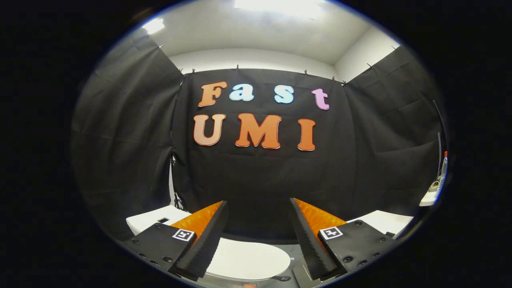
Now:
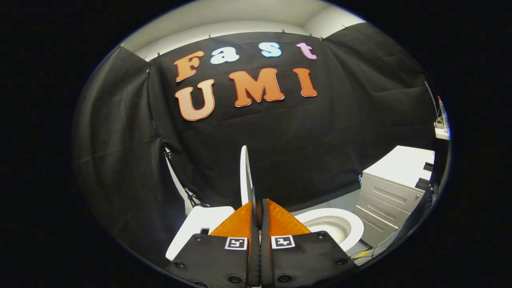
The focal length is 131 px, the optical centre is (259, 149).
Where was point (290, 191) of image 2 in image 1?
[258, 226]
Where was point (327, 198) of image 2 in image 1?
[295, 242]
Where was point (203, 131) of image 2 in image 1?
[205, 155]
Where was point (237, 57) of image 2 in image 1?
[252, 97]
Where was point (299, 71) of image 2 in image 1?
[304, 122]
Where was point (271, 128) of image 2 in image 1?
[258, 170]
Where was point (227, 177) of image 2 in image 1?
[210, 198]
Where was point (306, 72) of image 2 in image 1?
[311, 124]
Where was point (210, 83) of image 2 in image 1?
[222, 118]
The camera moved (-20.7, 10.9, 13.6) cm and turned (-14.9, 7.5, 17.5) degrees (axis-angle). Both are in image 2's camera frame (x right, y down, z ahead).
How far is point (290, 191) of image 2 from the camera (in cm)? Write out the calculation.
Same point in image 1: (258, 226)
Lens distortion: too large to triangulate
Depth by eye: about 101.1 cm
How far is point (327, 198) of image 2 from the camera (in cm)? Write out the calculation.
Same point in image 1: (295, 242)
Lens distortion: too large to triangulate
Depth by eye: about 105.8 cm
